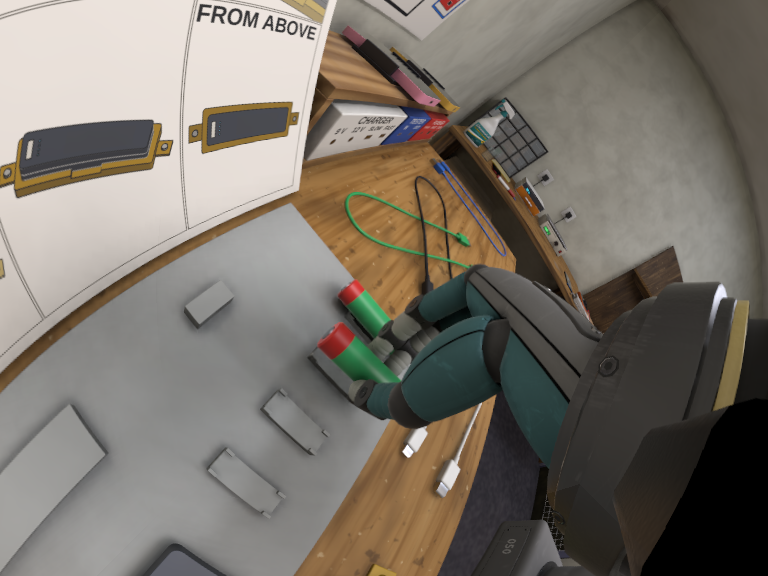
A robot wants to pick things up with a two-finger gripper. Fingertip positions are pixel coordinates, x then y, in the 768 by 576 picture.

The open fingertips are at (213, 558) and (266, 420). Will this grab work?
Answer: No

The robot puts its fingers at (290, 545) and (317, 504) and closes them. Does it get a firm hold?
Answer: No

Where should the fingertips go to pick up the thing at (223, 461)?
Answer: [[222, 509], [266, 456]]

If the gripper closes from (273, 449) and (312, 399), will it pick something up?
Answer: Yes

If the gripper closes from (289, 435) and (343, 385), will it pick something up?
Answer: No

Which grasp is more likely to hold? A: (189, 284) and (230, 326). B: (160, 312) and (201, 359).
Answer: A

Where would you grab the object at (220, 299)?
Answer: [[189, 282], [228, 331]]

